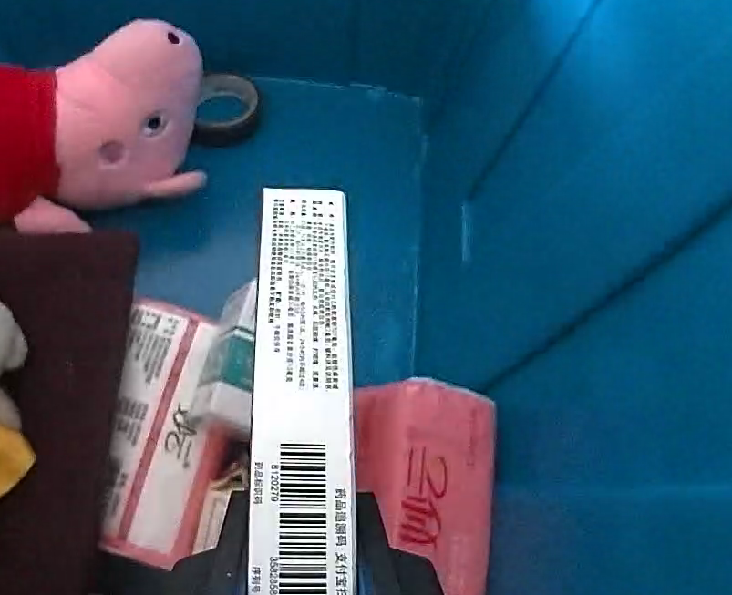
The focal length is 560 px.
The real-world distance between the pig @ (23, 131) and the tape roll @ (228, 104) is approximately 14.5 cm.
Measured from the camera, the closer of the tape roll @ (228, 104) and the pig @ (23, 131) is the pig.
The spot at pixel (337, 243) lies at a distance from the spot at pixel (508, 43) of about 18.1 cm.
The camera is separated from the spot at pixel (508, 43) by 24.1 cm.
